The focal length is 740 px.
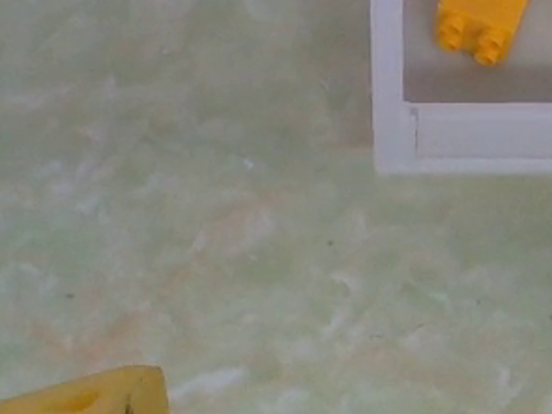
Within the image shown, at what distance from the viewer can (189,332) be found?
294mm

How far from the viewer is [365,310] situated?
28.6cm

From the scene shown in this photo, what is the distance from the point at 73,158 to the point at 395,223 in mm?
137

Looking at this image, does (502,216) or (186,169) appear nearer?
(502,216)

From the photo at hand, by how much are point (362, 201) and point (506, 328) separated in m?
0.07

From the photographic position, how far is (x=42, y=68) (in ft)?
1.07

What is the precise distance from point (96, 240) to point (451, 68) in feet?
0.53

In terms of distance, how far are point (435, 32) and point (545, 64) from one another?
0.05 metres

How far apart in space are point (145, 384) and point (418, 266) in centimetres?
20.8

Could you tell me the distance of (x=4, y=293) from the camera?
0.31m

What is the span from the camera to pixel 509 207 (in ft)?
0.94

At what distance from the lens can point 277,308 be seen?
0.29m

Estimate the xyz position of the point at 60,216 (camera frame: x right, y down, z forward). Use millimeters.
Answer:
(-87, 3, 312)

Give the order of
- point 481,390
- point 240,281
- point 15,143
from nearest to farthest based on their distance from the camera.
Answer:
point 481,390
point 240,281
point 15,143

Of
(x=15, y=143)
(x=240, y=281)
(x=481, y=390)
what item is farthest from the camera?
(x=15, y=143)

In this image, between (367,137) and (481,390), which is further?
(367,137)

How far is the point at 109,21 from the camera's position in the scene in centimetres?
32.8

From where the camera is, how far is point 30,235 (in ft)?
1.02

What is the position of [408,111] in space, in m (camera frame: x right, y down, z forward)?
(0.046, -0.033, 0.250)

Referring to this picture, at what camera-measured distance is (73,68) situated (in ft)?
1.07

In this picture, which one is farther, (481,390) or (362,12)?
(362,12)

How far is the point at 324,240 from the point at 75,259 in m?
0.10

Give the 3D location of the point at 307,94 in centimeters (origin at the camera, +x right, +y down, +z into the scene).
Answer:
(1.4, -4.7, 30.7)
